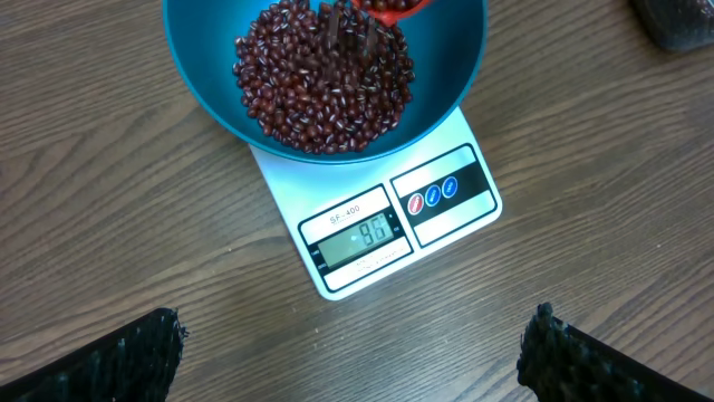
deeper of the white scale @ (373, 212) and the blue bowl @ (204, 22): white scale
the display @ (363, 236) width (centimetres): 1.9
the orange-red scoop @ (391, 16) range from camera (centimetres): 16.2
